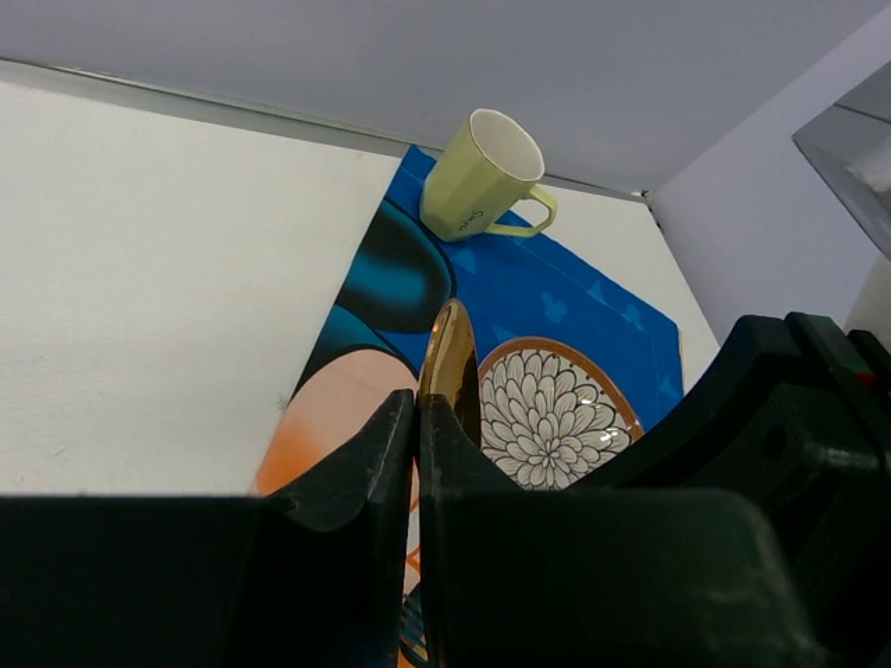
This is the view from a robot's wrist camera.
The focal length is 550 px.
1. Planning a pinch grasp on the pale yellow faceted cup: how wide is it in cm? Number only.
10.4
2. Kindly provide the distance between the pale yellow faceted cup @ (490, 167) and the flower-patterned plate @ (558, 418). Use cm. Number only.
23.0
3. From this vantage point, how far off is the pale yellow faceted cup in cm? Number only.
45.0
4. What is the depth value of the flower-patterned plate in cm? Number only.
49.9
